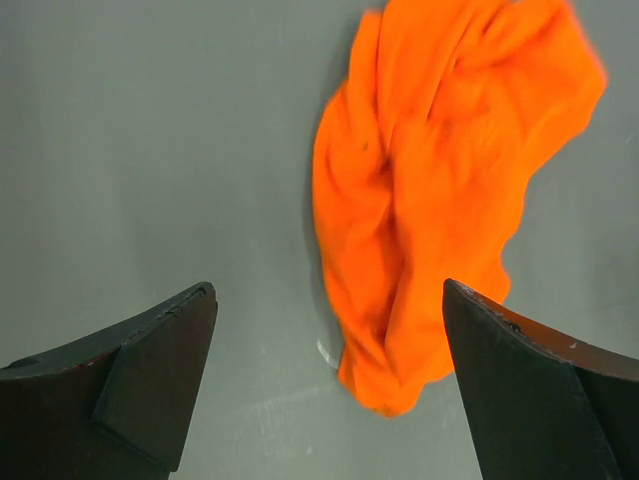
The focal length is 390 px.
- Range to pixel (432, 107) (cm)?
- roughly 26.8 centimeters
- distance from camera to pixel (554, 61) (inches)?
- roughly 11.3 inches
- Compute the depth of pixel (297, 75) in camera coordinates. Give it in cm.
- roughly 29.1 centimeters
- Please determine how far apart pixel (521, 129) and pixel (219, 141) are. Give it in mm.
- roughly 213 millimeters
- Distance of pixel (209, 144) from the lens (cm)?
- roughly 27.5 centimeters
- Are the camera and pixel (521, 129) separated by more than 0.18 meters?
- yes
